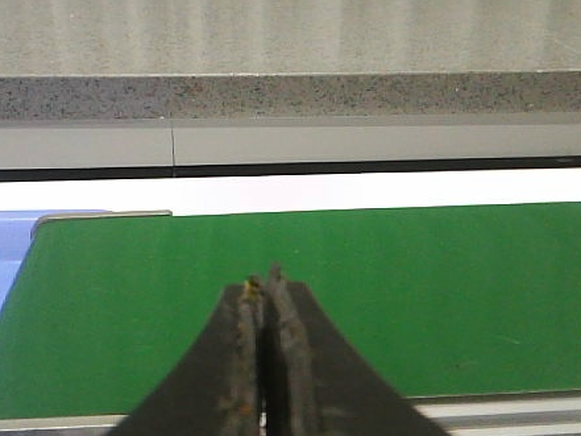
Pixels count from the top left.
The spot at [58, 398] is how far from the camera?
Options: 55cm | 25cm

25cm

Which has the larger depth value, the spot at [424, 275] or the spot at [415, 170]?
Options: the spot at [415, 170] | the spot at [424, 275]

the spot at [415, 170]

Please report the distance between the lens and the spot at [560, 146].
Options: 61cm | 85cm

61cm

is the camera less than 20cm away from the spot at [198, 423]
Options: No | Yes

Yes

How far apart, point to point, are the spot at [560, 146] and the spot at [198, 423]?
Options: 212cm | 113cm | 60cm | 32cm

60cm

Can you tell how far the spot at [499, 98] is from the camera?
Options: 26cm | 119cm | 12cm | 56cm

56cm

